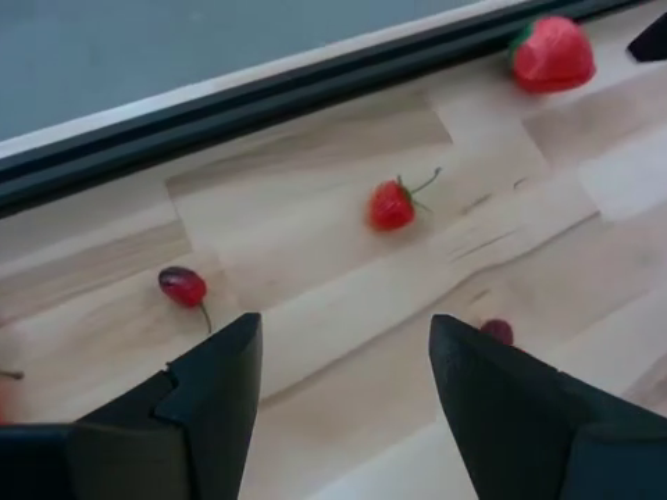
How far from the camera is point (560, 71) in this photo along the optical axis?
28.6 cm

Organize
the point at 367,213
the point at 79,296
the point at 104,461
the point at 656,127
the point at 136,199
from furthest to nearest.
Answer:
the point at 656,127 > the point at 367,213 > the point at 136,199 > the point at 79,296 > the point at 104,461

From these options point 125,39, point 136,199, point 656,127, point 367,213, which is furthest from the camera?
point 125,39

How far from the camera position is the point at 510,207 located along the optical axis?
28.2 cm

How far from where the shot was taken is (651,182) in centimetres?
31.4

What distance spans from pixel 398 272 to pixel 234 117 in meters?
0.124

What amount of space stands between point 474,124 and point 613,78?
0.127m

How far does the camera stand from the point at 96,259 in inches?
8.60

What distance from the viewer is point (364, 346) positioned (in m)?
0.236

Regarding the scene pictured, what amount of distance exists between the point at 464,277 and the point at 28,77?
4.255ft

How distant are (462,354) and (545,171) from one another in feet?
0.806

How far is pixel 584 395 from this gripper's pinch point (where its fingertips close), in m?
0.053

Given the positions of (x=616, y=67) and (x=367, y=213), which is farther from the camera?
(x=616, y=67)

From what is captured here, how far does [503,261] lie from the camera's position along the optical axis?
270mm

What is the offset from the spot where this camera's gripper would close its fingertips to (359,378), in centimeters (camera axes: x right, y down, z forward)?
(0.9, 4.5, 12.0)

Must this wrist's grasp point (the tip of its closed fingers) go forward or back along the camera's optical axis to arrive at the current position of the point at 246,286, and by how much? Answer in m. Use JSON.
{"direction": "forward", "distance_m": 0.121}

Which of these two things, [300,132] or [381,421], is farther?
[300,132]

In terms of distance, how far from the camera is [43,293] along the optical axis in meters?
0.208

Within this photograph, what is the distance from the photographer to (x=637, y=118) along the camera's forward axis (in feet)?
1.082

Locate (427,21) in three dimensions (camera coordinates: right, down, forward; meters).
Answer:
(0.062, -0.152, 0.303)

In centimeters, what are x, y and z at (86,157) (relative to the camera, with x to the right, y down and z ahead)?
(-12.4, -4.6, 21.8)

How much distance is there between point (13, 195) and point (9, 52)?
1252 millimetres

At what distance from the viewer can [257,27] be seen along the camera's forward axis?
1.314m

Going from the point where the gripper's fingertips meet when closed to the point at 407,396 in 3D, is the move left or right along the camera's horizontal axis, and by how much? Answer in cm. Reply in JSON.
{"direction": "right", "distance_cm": 3.4}

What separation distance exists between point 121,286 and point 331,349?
110 millimetres

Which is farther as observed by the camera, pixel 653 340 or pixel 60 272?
pixel 653 340

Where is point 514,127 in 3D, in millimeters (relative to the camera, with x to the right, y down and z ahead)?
(118, -81, 302)
